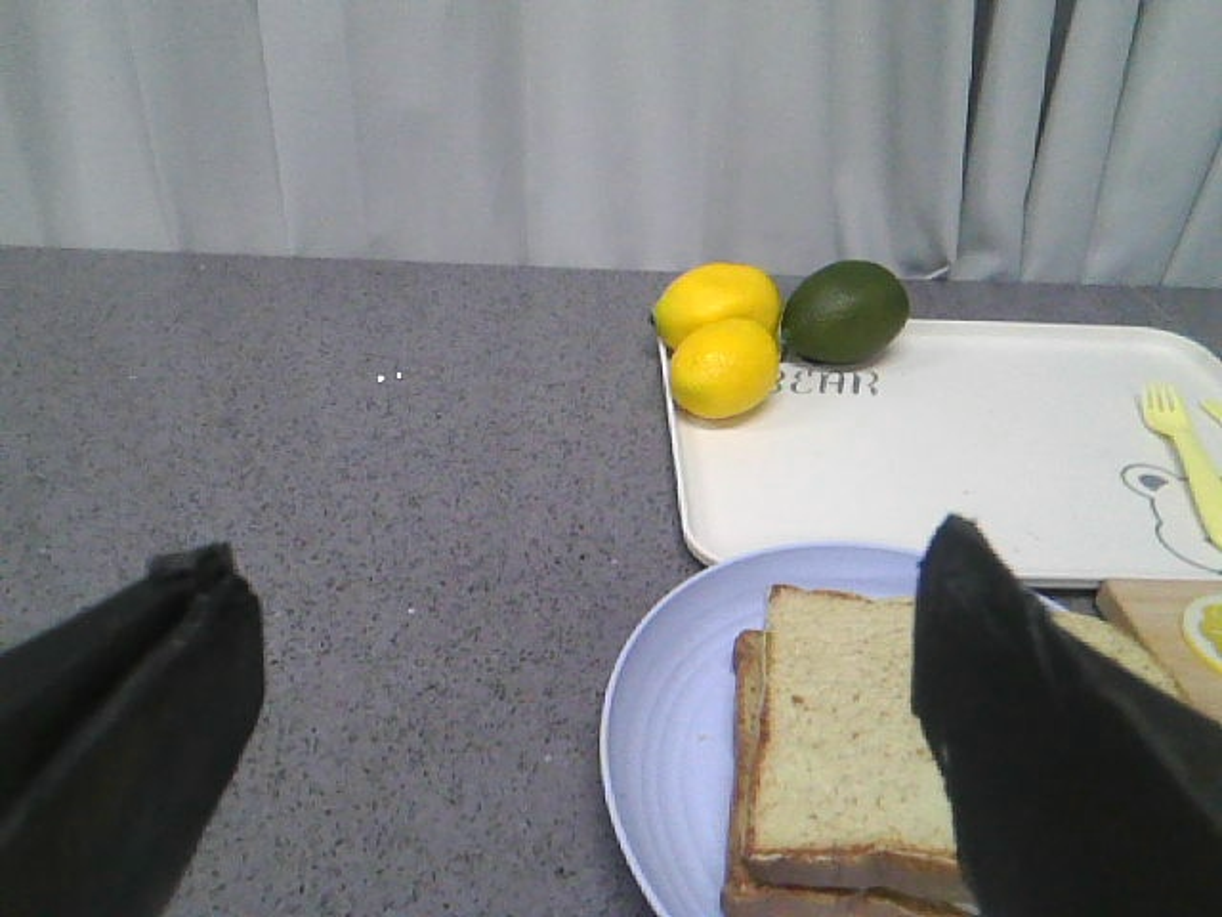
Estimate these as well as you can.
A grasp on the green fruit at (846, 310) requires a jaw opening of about 77 mm.
